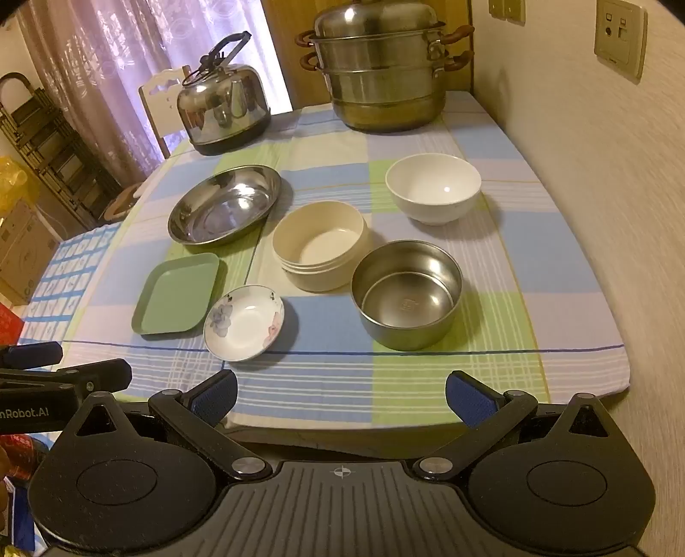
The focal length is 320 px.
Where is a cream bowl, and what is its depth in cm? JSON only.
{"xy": [433, 188], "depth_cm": 40.9}
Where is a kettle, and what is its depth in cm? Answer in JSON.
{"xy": [224, 111], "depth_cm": 60.6}
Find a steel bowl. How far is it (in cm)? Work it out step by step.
Position in the image: (405, 287)
Edge pixels: (352, 279), (456, 308)
Size in pixels = √((456 − 352)² + (308 − 279)²) = 108 px
True size ≈ 11.4 cm
Distance = focal length × true size ÷ size in pixels = 320 × 11.4 ÷ 108 = 33.8 cm
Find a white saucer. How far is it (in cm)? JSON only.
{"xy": [243, 324], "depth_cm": 36.7}
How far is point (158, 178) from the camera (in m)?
0.692
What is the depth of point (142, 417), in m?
0.072
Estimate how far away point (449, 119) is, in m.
0.593
